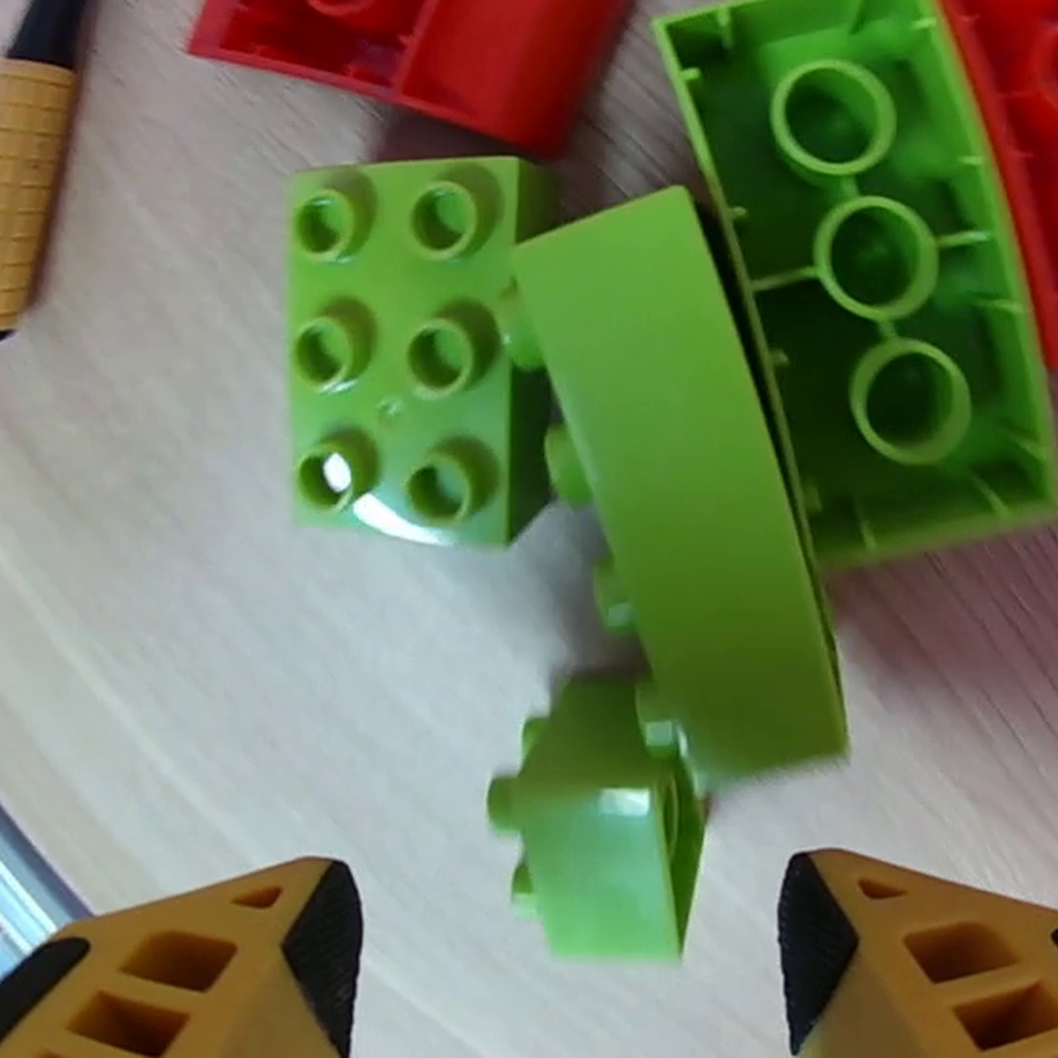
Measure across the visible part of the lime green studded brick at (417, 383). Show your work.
True size ≈ 4.7 cm
Edge pixels: (413, 539), (425, 161)
Size in the image = sqrt((425 - 413)^2 + (539 - 161)^2) = 378 px
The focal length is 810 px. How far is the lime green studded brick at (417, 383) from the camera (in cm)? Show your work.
Depth = focal length * true size / size in the image = 810 * 4.7 / 378 = 10.1 cm
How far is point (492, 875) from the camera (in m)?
0.14
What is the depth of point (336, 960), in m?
0.08
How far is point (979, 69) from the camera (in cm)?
6.6
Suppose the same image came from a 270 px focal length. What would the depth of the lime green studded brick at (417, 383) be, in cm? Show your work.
Depth = focal length * true size / size in the image = 270 * 4.7 / 378 = 3.4 cm
